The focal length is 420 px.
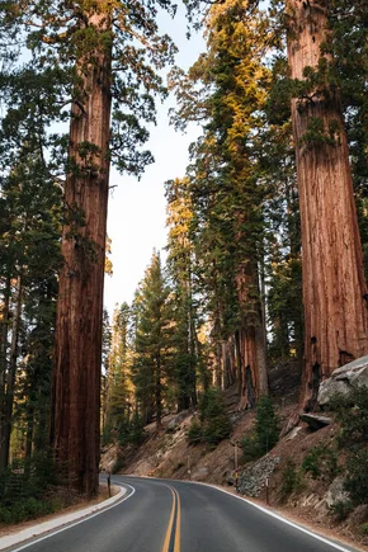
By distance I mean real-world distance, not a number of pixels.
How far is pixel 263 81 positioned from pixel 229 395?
2408 cm

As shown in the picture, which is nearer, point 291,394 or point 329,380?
point 329,380

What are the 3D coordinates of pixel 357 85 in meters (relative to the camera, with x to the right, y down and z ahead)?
(5.68, -6.24, 14.71)

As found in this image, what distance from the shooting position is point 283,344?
125 feet

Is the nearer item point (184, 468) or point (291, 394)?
point (291, 394)

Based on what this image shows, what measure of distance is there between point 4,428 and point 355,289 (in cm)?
1730

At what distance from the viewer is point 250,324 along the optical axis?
25070mm

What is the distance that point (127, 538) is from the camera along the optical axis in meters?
8.45

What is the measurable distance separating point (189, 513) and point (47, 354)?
13122 millimetres

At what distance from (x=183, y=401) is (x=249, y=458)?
23.2 meters

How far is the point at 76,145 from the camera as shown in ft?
50.1

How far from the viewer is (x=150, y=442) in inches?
1715

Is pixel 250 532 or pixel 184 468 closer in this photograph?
pixel 250 532

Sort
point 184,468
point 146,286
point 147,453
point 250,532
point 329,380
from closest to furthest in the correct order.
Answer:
point 250,532 → point 329,380 → point 184,468 → point 147,453 → point 146,286

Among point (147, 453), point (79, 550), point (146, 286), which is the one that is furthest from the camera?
point (146, 286)

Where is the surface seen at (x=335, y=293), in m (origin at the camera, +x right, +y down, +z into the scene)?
(4.96, 0.61, 14.24)

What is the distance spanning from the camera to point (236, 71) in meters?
27.5

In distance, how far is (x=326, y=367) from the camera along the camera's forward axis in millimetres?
14247

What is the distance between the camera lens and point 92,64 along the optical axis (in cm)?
1570

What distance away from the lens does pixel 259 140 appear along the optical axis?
2600 cm

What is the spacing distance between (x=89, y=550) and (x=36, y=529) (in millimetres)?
3174

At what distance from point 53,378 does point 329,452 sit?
9279mm

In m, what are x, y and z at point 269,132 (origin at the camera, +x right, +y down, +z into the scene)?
(4.66, -7.83, 24.11)
